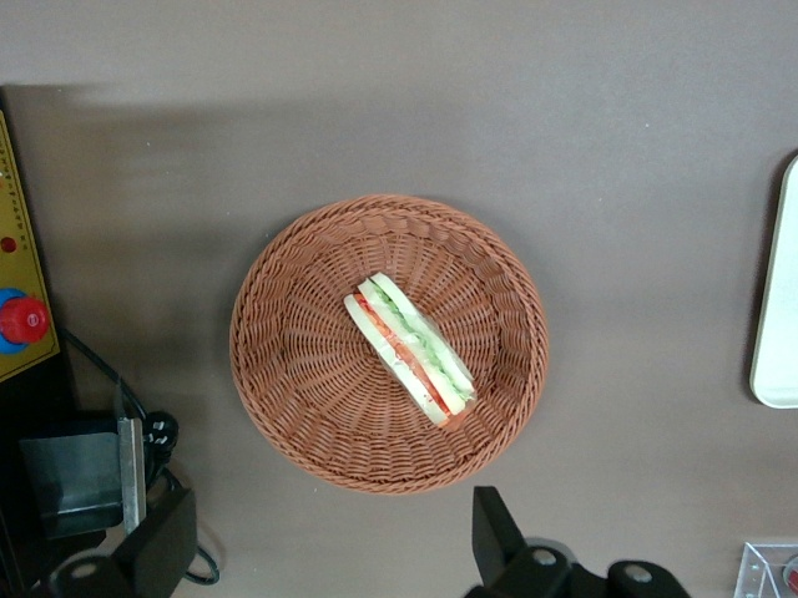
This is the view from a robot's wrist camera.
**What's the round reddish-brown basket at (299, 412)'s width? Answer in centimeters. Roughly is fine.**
That'd be about 29 centimeters.

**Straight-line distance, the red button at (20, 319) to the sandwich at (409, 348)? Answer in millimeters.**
I'd say 338 millimeters.

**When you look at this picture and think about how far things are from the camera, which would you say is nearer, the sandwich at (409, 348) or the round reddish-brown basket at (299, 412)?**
The sandwich.

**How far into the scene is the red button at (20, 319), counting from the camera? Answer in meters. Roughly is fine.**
About 0.42 meters from the camera.

